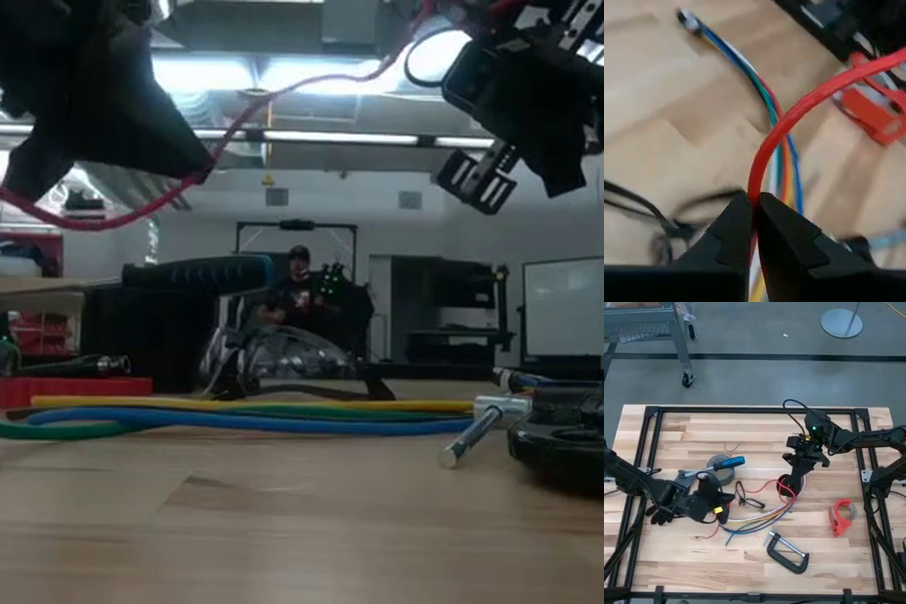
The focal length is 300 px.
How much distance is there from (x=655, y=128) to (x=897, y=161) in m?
0.359

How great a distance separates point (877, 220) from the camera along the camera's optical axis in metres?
0.363

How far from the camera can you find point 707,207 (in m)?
0.253

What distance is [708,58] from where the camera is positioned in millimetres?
370

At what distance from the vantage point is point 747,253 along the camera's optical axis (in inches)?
2.54

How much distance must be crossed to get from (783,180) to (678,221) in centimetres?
12.3

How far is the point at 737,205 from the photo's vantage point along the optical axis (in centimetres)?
9.2

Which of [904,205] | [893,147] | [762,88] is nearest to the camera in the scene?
[762,88]

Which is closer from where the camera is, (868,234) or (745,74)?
(868,234)

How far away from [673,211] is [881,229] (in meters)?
0.246

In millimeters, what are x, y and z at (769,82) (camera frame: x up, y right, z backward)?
(92, 18, -409)

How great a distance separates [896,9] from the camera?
0.491 metres

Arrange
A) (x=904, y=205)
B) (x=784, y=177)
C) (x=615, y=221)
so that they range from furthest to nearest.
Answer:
(x=904, y=205)
(x=784, y=177)
(x=615, y=221)

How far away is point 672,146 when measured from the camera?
269 millimetres

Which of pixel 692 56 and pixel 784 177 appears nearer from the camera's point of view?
pixel 784 177

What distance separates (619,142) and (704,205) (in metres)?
0.091

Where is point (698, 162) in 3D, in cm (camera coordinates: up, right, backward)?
(-1.1, -5.3, -27.4)

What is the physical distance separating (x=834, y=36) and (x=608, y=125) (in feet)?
1.471

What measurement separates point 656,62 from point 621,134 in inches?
4.37

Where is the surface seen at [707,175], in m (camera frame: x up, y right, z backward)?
(-0.022, -0.044, -0.272)

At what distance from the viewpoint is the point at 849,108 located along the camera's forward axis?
1.467 feet

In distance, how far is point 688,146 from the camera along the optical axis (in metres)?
0.279

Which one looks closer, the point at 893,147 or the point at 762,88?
the point at 762,88
